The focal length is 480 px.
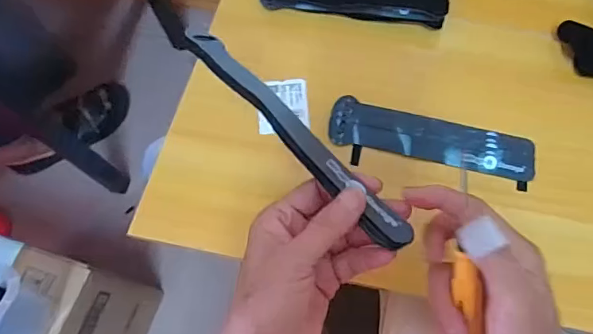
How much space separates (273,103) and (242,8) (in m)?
0.267

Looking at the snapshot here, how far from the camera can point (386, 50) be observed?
545 mm

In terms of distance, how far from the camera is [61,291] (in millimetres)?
669

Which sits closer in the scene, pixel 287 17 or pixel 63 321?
pixel 287 17

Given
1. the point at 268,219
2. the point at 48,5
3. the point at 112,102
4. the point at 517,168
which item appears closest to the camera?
the point at 268,219

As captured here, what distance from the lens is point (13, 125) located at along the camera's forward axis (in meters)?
0.826

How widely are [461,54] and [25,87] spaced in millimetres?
665

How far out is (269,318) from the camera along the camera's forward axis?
0.253 metres

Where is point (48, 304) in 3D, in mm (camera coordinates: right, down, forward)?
(-306, 169, 663)

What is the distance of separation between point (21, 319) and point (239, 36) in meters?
0.439

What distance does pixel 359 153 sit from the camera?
462 millimetres

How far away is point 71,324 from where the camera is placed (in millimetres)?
677

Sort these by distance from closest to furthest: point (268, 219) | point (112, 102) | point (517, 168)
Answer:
1. point (268, 219)
2. point (517, 168)
3. point (112, 102)

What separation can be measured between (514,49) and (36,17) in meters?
0.677

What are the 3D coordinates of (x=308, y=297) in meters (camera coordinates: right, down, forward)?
(0.008, 0.068, 0.263)

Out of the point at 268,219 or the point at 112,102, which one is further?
the point at 112,102

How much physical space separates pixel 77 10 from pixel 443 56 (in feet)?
2.124

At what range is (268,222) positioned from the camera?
287mm

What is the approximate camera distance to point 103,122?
104.8 centimetres

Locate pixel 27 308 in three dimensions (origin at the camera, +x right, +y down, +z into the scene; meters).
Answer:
(-0.324, 0.170, 0.651)

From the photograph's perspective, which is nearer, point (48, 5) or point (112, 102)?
point (48, 5)

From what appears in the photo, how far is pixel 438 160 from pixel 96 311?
53.4 cm

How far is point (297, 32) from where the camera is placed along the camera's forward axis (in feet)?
1.791
